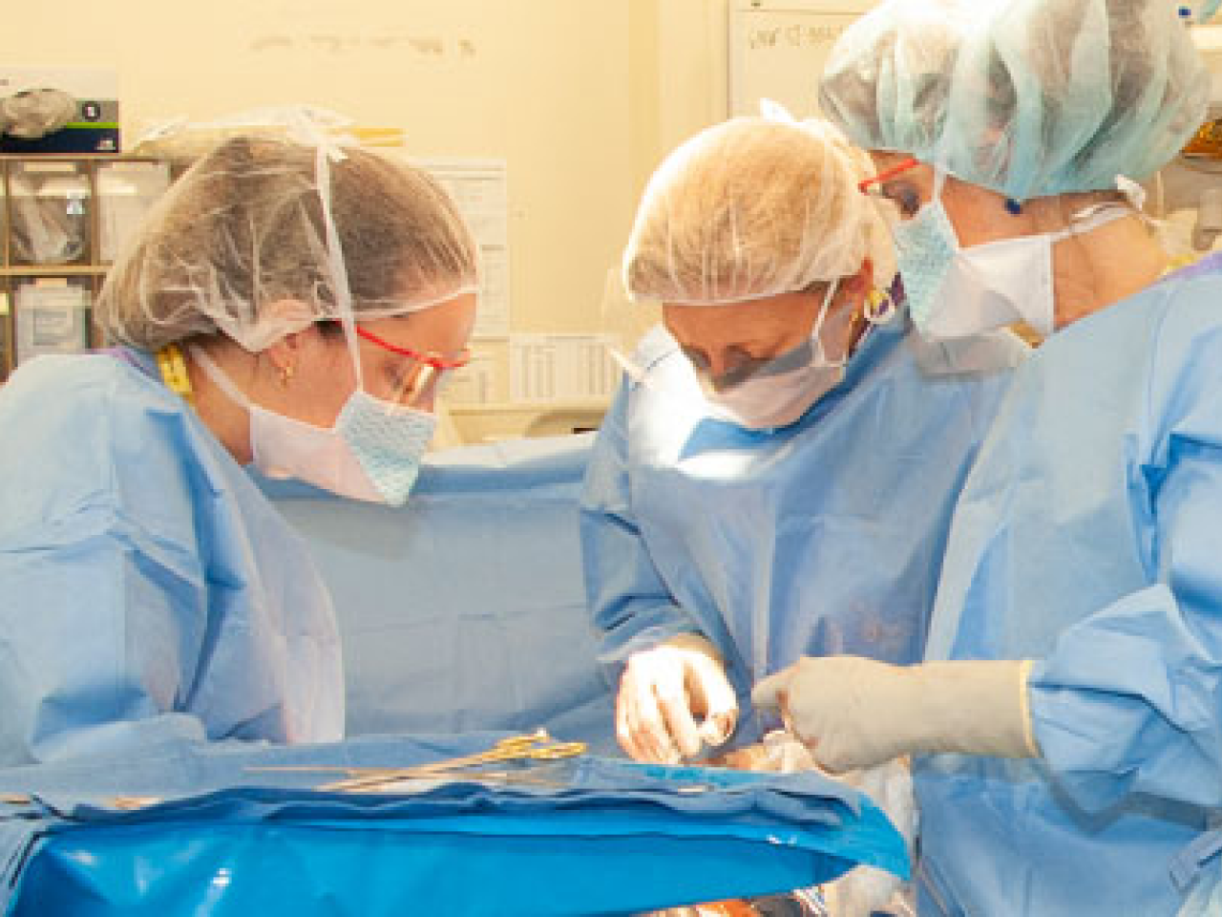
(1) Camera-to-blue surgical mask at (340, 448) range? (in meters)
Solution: 1.79 m.
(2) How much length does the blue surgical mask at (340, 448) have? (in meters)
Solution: 0.19 m.
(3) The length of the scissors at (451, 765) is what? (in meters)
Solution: 0.20 m.
